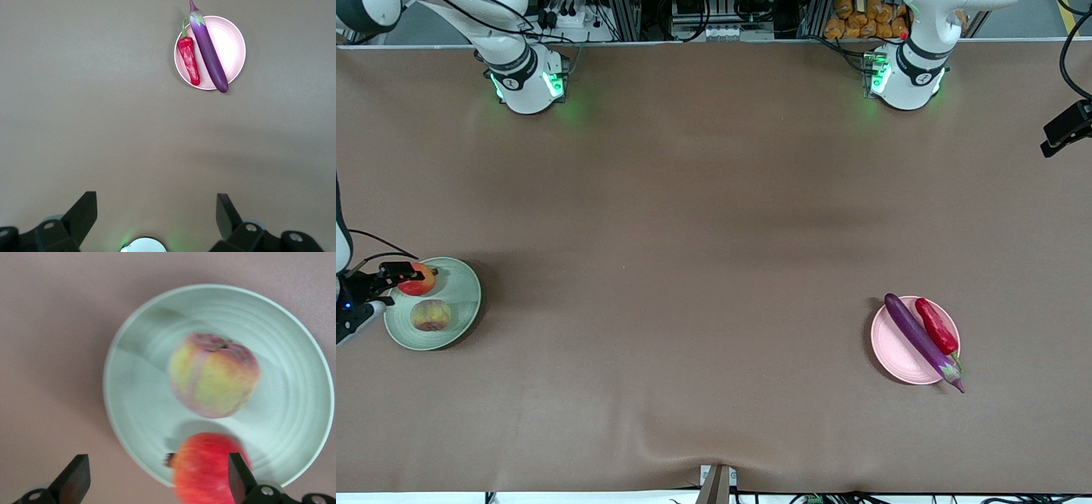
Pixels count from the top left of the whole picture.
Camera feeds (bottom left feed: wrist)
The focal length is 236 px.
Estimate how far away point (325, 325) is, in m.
0.206
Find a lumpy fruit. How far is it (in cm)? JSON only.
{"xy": [213, 374], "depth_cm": 17.5}
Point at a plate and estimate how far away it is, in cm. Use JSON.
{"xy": [136, 395], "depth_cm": 27.5}
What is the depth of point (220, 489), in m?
0.195
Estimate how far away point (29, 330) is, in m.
0.309
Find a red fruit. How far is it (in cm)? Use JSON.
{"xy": [204, 473], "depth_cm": 20.0}
